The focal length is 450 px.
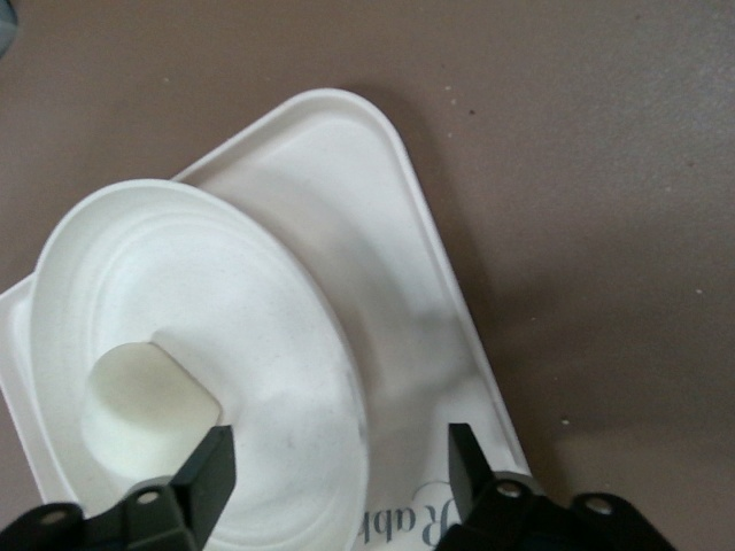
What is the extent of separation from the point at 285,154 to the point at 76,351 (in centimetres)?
16.2

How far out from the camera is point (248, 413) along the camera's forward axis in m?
0.208

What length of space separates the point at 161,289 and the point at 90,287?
1.64 inches

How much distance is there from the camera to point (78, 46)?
0.734 ft

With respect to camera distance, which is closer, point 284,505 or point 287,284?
point 287,284

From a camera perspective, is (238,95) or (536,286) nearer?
(536,286)

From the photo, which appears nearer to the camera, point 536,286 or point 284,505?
point 536,286

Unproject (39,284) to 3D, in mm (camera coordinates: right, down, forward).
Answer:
(-163, 3, 216)

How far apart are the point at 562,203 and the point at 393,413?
10.0 cm

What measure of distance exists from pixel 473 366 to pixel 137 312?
0.165 metres

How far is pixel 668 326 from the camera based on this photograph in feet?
0.450

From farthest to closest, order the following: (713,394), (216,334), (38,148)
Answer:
1. (38,148)
2. (216,334)
3. (713,394)

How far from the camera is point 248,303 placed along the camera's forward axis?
19.5 cm

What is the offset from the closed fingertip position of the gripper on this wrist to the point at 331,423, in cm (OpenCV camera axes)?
(-0.6, 0.2, 2.5)

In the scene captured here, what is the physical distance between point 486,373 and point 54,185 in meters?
0.253

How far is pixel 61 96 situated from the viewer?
0.235 metres

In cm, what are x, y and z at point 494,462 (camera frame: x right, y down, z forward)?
(4.6, 6.8, 16.3)

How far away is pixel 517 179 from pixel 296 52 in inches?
3.94

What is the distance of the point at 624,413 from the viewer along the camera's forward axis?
0.146 m

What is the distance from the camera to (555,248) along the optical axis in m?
0.147

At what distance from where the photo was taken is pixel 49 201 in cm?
25.2

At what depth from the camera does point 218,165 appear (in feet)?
0.613

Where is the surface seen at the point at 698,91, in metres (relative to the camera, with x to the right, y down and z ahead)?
(0.093, -0.053, 0.125)

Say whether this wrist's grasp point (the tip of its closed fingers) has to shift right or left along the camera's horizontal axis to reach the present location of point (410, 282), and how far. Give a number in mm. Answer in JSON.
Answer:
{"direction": "right", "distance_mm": 26}

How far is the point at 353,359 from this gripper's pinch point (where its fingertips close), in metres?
0.031

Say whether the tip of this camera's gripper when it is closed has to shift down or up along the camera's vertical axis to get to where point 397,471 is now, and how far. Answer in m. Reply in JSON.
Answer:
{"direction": "down", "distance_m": 0.019}

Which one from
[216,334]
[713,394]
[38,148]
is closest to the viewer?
[713,394]
